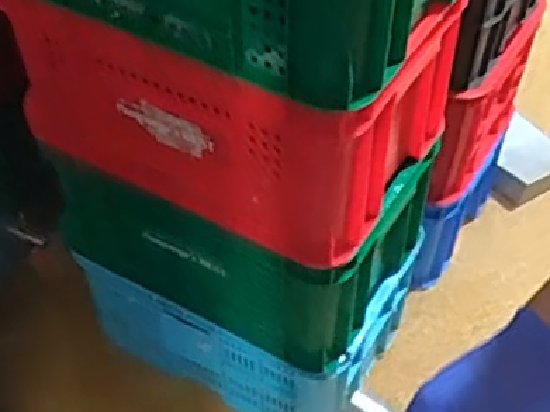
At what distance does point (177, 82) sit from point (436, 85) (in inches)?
14.02

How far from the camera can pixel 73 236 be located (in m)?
1.310

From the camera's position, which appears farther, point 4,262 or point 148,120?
point 4,262

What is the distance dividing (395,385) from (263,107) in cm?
75.2

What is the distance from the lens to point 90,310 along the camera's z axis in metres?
1.488

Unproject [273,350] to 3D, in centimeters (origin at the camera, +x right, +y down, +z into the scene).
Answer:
(-0.2, 22.2, 123.4)

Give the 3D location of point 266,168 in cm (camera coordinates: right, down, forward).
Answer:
(-1.0, -4.4, 92.9)

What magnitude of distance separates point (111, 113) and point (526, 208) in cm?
102.7

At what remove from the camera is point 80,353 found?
1450 millimetres

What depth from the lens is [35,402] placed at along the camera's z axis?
1395 millimetres

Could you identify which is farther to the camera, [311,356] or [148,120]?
[311,356]

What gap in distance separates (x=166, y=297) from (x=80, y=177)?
25.5cm

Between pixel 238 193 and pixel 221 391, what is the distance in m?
0.532

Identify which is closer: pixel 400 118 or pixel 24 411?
pixel 400 118

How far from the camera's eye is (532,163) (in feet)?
5.963

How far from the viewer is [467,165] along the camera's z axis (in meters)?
1.408

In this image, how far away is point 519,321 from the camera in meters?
0.469

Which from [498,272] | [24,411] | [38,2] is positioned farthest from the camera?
[498,272]

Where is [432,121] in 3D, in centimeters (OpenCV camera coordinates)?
(22.0, -11.8, 111.9)

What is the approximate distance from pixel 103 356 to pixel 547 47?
137.6 centimetres

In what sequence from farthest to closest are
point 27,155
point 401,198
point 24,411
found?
point 24,411
point 27,155
point 401,198

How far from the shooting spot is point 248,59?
33.04 inches

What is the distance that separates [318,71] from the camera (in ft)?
2.568
